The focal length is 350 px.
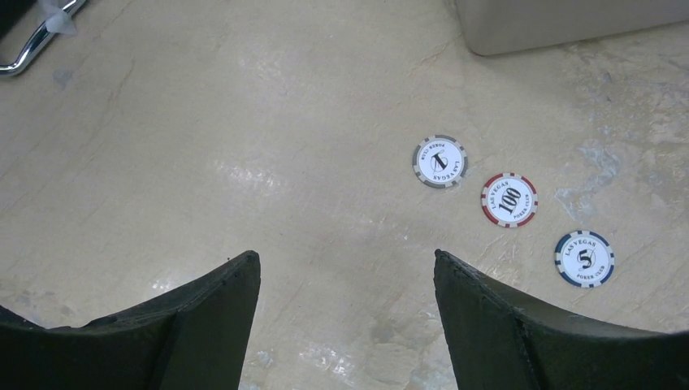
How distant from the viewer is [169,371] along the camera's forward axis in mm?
72

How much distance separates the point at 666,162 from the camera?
0.25 meters

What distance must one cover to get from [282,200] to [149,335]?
0.666ft

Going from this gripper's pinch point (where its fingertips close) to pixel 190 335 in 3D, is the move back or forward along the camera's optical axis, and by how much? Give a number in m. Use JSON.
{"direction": "back", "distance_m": 0.067}

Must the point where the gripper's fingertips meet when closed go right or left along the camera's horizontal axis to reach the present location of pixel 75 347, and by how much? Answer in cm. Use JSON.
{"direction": "left", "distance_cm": 3.5}

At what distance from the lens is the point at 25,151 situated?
0.28 meters

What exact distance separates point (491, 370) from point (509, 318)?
0.063ft

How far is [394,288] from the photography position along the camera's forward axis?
9.97 inches

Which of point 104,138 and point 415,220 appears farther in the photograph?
point 104,138

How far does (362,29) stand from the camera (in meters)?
0.28

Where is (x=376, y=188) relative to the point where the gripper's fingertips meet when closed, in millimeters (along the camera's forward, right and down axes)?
(114, 21, -35)

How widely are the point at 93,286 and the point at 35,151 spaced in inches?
4.78

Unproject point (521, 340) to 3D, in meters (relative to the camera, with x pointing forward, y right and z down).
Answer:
(0.074, 0.036, 0.030)

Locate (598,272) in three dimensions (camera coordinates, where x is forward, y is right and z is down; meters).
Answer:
(0.244, 0.173, 0.051)

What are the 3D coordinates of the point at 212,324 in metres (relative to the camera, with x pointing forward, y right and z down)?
(0.094, -0.037, 0.033)

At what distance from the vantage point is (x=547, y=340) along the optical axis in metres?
0.06

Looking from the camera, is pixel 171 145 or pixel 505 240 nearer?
pixel 505 240

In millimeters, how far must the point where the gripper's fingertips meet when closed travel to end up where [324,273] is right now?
114

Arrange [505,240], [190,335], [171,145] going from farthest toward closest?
[171,145] > [505,240] > [190,335]

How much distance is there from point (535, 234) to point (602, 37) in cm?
16.1

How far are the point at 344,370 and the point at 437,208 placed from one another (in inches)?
5.27

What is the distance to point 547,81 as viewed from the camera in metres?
0.27

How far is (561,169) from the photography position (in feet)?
0.84

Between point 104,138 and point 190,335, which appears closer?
point 190,335

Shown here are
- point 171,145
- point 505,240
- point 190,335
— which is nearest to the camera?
point 190,335

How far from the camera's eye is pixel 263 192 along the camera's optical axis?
0.876 ft

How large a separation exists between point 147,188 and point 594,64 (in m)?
0.36
